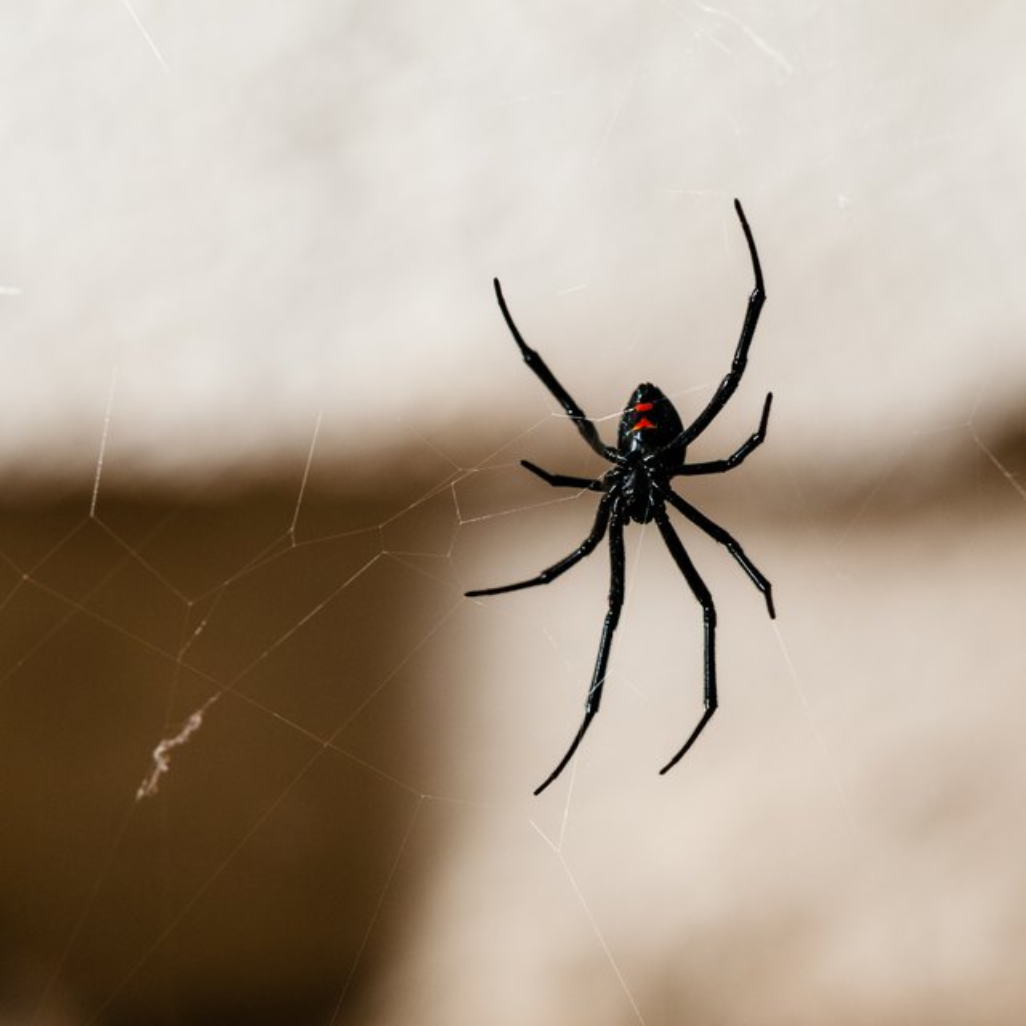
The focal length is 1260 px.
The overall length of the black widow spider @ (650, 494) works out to 4.1 cm.
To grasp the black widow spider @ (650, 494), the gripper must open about 1.8 cm.
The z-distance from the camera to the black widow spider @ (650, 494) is 8.4 cm.
